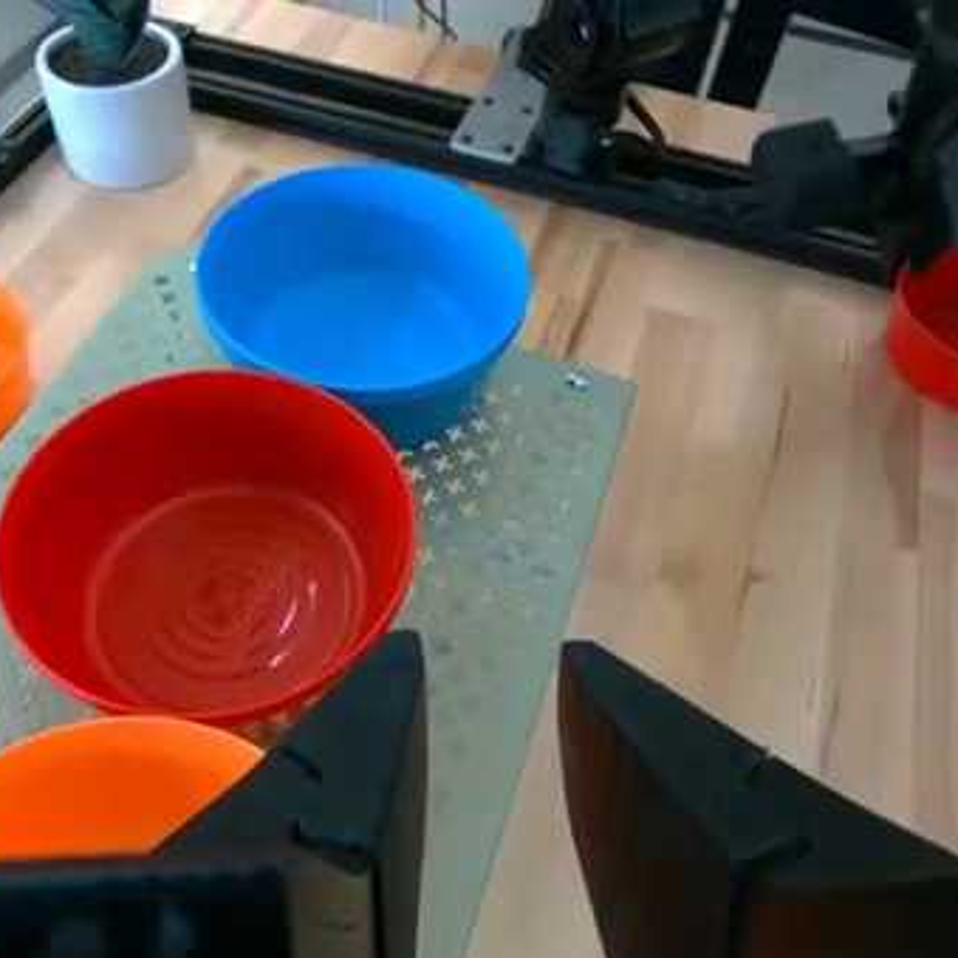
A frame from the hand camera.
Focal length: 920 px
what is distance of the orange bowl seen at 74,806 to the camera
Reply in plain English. From the lens, the orange bowl seen at 74,806 is about 223 millimetres away.
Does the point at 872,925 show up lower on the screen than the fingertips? Yes.
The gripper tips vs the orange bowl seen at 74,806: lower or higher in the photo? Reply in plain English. The gripper tips are higher in the photo.
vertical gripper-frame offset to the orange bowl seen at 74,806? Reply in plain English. Seen from the wrist camera, the orange bowl seen at 74,806 sits off the gripper axis vertically, at 87 millimetres down.
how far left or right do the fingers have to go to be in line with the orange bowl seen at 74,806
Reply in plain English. The lateral move that lines the hand up with the orange bowl seen at 74,806 is 95 millimetres to the left.
